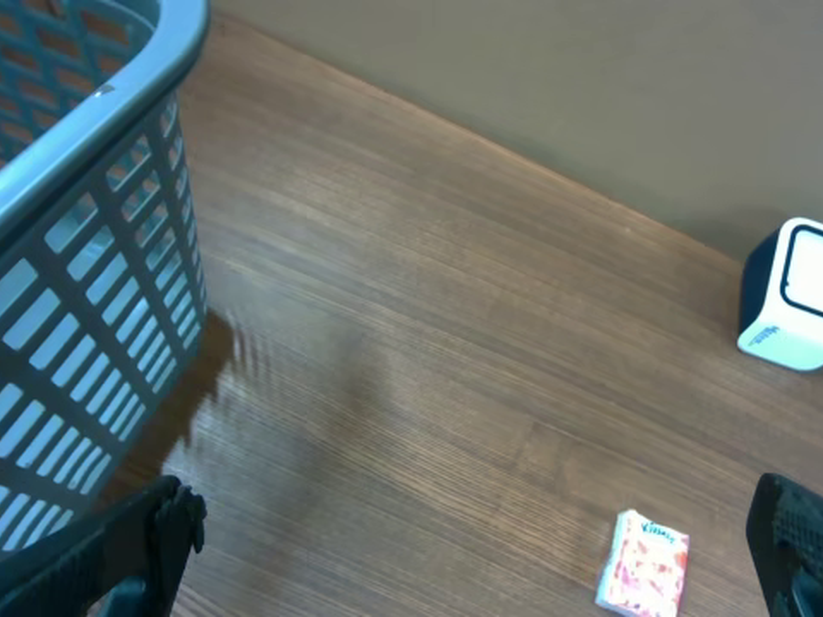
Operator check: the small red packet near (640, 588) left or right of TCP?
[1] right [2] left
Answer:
[1]
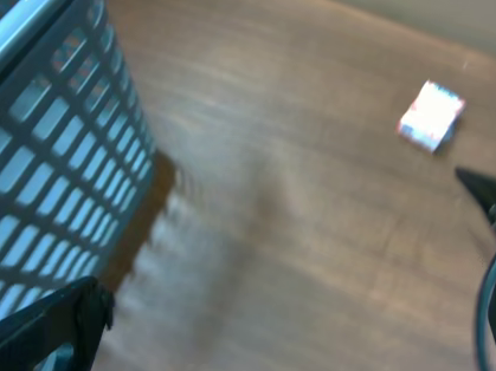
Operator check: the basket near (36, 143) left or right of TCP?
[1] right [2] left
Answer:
[2]
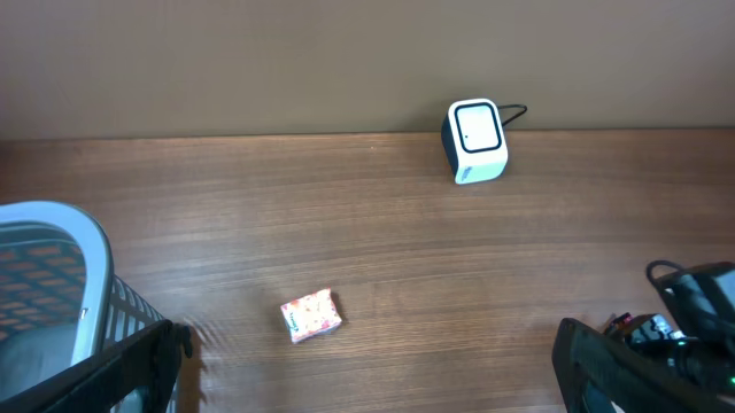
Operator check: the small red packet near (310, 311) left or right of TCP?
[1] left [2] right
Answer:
[1]
